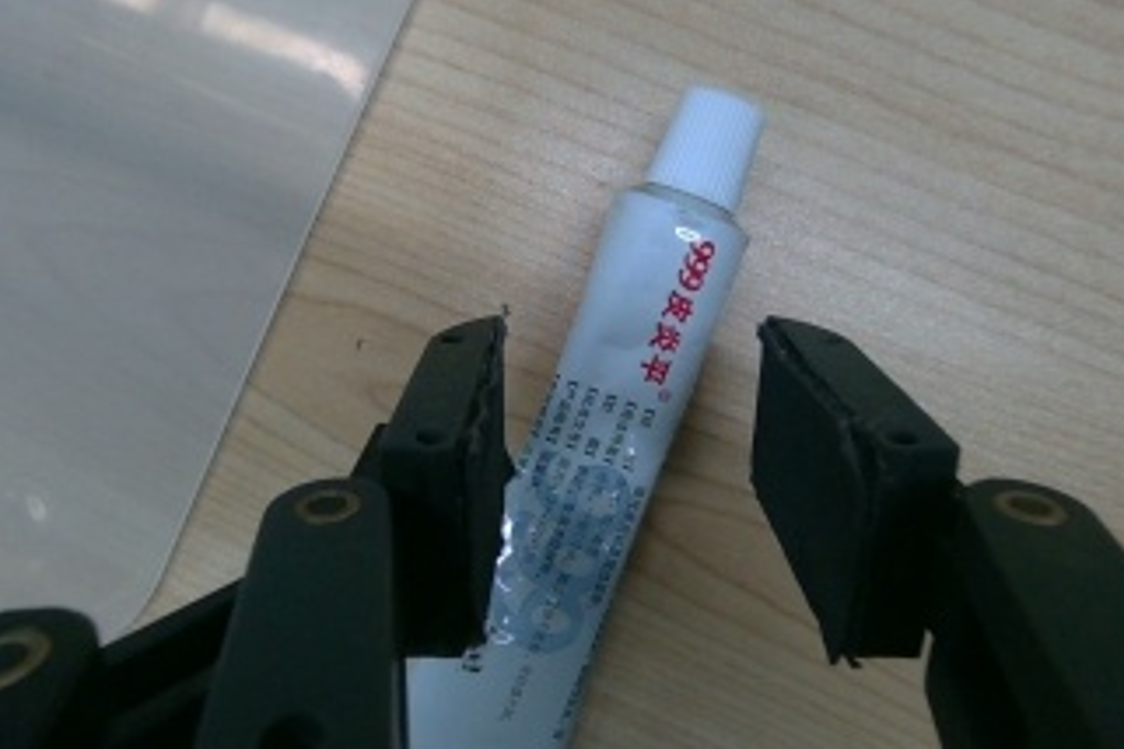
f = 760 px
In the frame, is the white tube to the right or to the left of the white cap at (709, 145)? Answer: left
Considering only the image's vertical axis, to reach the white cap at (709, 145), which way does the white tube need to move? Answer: up
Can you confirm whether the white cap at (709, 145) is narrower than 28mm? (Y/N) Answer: Y
